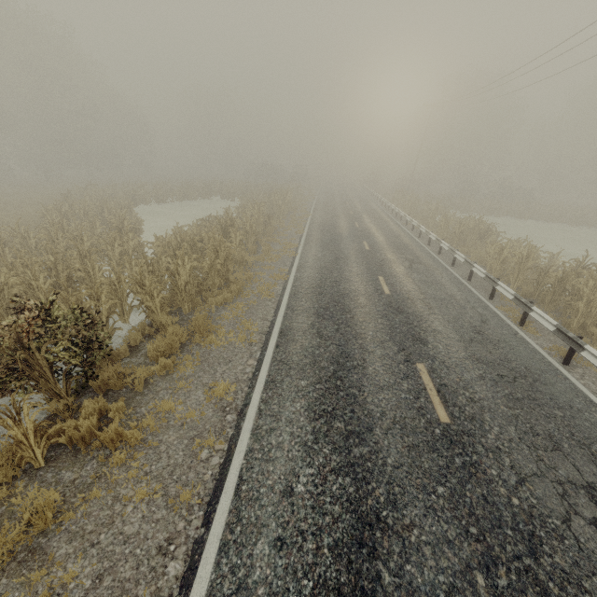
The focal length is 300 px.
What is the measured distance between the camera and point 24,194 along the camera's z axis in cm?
2641

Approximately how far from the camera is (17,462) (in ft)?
15.0

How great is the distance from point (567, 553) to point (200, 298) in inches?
396

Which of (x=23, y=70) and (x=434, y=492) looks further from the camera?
(x=23, y=70)

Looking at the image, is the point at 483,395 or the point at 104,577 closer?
the point at 104,577

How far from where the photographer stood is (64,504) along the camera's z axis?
4.24m

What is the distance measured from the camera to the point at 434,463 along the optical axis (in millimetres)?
4781

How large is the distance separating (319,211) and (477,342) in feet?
70.8

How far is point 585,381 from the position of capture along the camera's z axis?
7246 millimetres

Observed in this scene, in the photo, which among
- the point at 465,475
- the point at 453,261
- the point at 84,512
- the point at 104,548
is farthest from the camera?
the point at 453,261

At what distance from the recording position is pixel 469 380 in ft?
21.9

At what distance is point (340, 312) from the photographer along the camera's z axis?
30.7ft

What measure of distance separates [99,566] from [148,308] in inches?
231

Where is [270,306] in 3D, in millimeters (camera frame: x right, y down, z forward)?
(-957, 267, 10039)

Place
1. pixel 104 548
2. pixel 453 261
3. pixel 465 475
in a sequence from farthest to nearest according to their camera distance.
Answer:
pixel 453 261 > pixel 465 475 > pixel 104 548

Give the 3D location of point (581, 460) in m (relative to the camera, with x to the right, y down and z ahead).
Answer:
(4.74, 2.71, 5.00)

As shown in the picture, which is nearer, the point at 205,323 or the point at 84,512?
the point at 84,512

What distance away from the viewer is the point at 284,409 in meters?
5.75

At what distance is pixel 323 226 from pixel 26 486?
19597 mm
